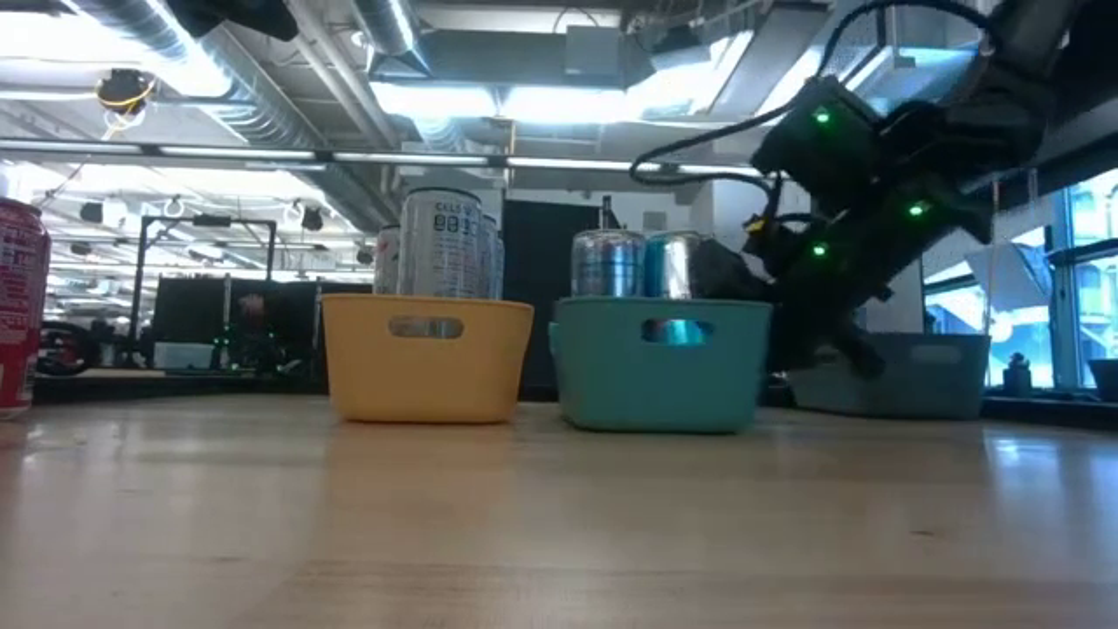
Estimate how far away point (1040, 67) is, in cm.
37.1
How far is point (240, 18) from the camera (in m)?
0.341
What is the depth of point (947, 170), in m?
0.379
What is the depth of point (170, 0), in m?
0.372
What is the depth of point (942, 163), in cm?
37.9
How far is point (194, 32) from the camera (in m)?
0.399
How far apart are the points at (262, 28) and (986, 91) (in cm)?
44.9
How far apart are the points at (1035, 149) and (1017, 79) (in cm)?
4.6
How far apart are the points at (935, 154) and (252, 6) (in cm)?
43.7
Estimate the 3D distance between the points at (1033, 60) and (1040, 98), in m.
0.035
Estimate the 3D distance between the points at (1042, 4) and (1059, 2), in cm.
1.1
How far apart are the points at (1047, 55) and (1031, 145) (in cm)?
7.1
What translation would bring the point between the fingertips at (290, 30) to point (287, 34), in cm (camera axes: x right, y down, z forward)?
0.0, 0.4, -0.3
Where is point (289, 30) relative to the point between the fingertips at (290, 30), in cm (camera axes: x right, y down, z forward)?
0.1, 0.2, -0.5
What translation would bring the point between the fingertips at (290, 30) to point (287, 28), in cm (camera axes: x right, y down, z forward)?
0.0, 0.2, -0.5
